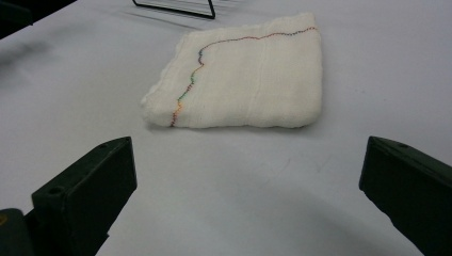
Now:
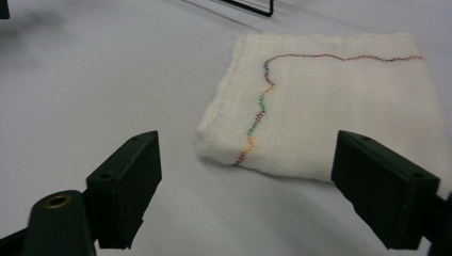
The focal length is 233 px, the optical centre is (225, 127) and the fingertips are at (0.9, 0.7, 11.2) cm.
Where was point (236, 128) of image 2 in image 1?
[169, 97]
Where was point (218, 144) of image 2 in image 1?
[154, 110]
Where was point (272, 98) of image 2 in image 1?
[200, 73]
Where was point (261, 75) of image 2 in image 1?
[195, 59]
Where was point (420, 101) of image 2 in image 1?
[308, 58]
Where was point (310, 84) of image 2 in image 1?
[230, 59]
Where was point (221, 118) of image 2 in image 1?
[159, 92]
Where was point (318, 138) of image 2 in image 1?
[229, 95]
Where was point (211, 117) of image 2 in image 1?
[152, 93]
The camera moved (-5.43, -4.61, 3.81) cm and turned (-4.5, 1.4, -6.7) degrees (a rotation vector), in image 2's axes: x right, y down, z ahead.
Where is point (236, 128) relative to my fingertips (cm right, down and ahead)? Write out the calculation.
Match in image 1: (169, 97)
Lens distortion: small
With the camera's turn undone = (169, 97) rotated by (4.5, -1.4, 6.7) degrees = (167, 71)
Shift in x = 167 - 236 = -69 px
Pixels from centre = 167 - 225 = -58 px
Depth = (focal length * move right - pixels from centre * move ahead) / shift = (233 * (-5.43) - (-58) * 3.81) / (-69) = (-1265.19 - (-220.98)) / (-69) = -1044.21 / (-69) = 15.1 cm
Right of the camera = (x - centre x) * depth / focal length = (236 - 225) * 15.1 / 233 = 0.7 cm
Down from the camera = (y - centre y) * depth / focal length = (128 - 127) * 15.1 / 233 = 0.1 cm
From the fingertips = (right, down, depth) - fingertips = (0.7, 0.1, 15.1) - (0.9, 0.7, 11.2) = (-0.2, -0.6, 3.9) cm
Between the fingers? no
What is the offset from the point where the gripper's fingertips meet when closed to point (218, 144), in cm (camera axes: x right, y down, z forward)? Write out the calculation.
Match in image 1: (154, 110)
Lens distortion: small
With the camera's turn undone = (154, 110) rotated by (4.5, -1.4, 6.7) degrees = (151, 83)
Shift in x = 151 - 218 = -67 px
Pixels from centre = 151 - 225 = -74 px
Depth = (focal length * move right - pixels from centre * move ahead) / shift = (233 * (-5.43) - (-74) * 3.81) / (-67) = (-1265.19 - (-281.94)) / (-67) = -983.25 / (-67) = 14.7 cm
Right of the camera = (x - centre x) * depth / focal length = (218 - 225) * 14.7 / 233 = -0.4 cm
Down from the camera = (y - centre y) * depth / focal length = (144 - 127) * 14.7 / 233 = 1.1 cm
From the fingertips = (right, down, depth) - fingertips = (-0.4, 1.1, 14.7) - (0.9, 0.7, 11.2) = (-1.3, 0.4, 3.5) cm
Between the fingers? no
